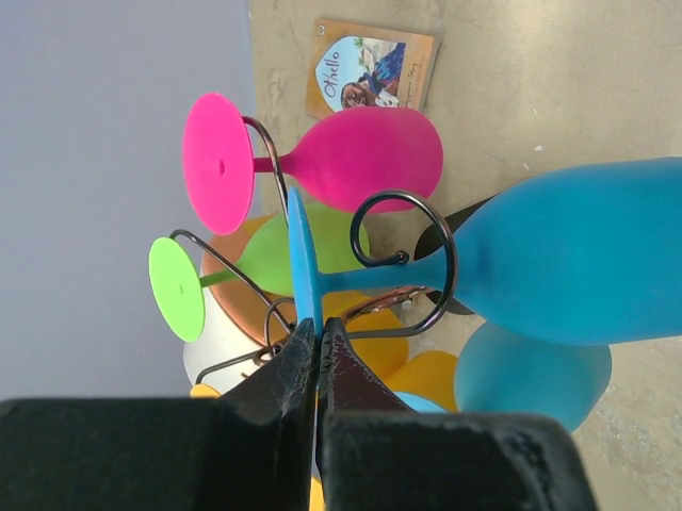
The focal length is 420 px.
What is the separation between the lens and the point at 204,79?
0.652 m

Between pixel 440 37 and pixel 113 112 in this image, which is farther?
pixel 113 112

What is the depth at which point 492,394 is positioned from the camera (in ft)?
0.709

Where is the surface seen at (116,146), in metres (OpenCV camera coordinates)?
(-0.322, -0.158, 0.575)

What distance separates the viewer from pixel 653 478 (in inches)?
16.52

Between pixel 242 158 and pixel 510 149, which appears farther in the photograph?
pixel 510 149

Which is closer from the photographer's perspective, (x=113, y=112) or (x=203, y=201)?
(x=203, y=201)

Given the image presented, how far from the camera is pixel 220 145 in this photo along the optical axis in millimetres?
221

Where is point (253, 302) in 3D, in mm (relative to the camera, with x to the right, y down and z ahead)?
(-94, 44, 420)

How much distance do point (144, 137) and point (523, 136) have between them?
1.681ft

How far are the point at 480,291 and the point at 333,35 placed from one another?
51.0cm

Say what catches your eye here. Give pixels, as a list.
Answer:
- black wire rack (396, 195)

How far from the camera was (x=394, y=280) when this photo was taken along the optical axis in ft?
0.506

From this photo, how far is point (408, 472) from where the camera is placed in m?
0.031

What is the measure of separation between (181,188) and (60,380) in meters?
0.320

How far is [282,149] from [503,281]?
0.583 m

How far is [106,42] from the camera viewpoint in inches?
21.60

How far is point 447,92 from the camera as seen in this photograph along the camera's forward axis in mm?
478
